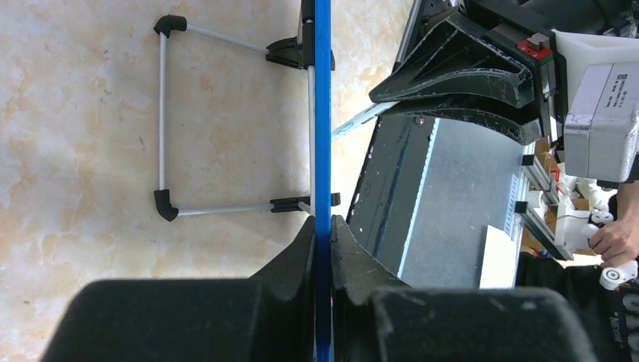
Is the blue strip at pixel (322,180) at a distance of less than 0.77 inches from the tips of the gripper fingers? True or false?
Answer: false
